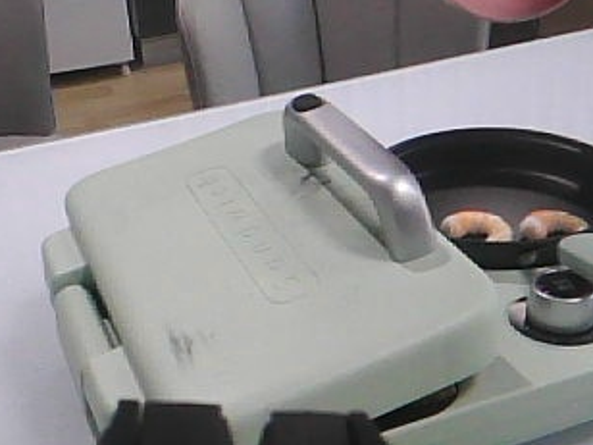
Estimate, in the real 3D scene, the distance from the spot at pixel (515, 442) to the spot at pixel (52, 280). 25.6 cm
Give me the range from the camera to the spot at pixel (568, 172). Close to 63.5 cm.
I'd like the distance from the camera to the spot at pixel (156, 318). 44.3 cm.
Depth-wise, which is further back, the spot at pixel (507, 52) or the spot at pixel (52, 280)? Looks like the spot at pixel (507, 52).
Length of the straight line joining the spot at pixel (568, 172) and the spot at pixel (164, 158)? Roughly 26.8 cm.
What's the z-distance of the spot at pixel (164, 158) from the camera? 57.1 cm.
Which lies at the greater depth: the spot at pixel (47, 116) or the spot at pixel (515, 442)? The spot at pixel (47, 116) lies farther out.
